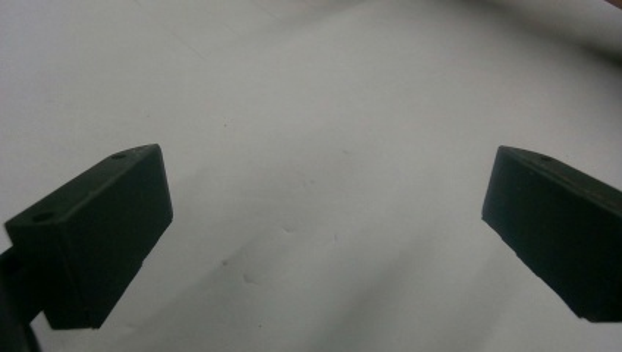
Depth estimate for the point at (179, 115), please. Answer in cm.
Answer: 15.2
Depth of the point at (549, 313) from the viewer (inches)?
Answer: 4.8
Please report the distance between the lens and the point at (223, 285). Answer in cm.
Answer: 11.3
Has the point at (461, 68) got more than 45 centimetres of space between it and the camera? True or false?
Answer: false
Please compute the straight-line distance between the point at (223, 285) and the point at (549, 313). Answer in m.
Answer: 0.124
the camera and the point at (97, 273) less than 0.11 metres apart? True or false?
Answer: true
